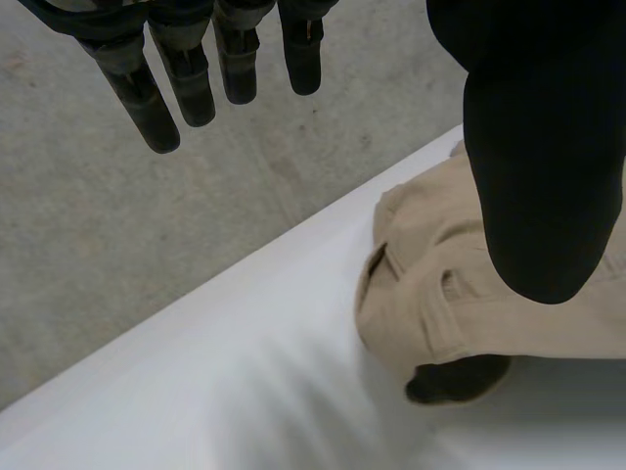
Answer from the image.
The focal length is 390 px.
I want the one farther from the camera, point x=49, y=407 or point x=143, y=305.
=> Point x=143, y=305.
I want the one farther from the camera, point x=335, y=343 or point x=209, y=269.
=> Point x=209, y=269.
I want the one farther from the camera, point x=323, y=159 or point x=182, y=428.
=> Point x=323, y=159.
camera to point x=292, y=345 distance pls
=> About 38.1cm.
